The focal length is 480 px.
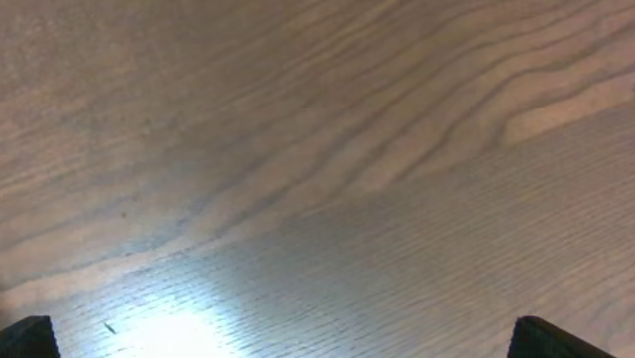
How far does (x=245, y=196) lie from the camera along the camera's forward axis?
310mm

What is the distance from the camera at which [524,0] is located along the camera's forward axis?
32.3 centimetres

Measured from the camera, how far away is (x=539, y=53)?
330 mm

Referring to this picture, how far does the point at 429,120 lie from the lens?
32.4cm

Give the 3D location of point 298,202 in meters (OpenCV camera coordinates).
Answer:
(-0.013, 0.016, 0.316)

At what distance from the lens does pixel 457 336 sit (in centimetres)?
35.1

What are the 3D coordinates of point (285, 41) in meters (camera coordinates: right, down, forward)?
(-0.021, -0.087, 0.300)

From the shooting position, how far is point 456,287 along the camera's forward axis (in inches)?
13.59

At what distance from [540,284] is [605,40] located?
175 mm

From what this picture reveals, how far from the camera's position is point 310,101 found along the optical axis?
30.8 centimetres

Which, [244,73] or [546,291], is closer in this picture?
[244,73]

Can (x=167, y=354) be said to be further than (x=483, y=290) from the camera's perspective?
No

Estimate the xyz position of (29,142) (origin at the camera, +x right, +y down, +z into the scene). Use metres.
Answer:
(-0.180, -0.023, 0.282)

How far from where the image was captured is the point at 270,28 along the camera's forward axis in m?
0.298

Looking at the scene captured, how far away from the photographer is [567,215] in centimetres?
35.1

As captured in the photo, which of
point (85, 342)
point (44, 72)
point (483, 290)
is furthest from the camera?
point (483, 290)

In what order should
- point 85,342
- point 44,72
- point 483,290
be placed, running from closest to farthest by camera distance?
1. point 44,72
2. point 85,342
3. point 483,290

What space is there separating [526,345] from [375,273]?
24.3 cm

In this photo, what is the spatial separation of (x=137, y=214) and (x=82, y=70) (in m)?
0.096

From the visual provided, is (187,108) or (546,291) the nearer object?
(187,108)

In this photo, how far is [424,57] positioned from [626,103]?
151mm

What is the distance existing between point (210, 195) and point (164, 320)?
9.2 cm

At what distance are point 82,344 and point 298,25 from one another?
0.255m
